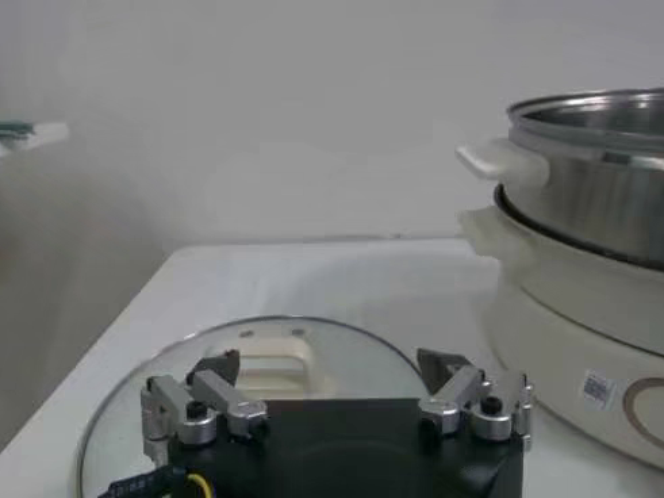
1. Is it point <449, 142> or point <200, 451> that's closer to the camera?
point <200, 451>
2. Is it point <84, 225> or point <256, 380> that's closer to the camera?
point <256, 380>
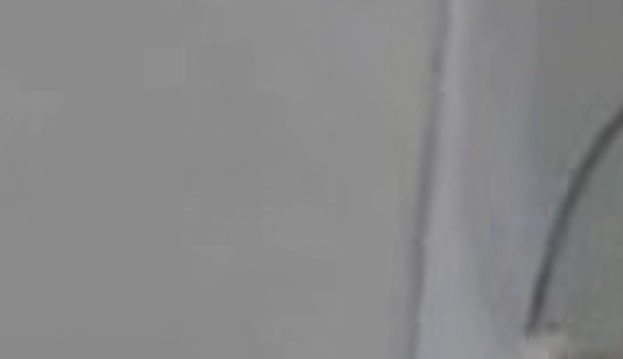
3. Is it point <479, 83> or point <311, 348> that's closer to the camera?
point <479, 83>
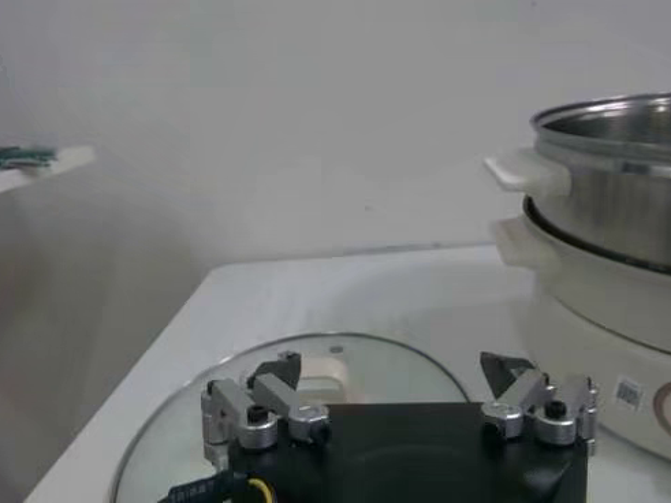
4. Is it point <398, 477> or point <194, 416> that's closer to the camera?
point <398, 477>
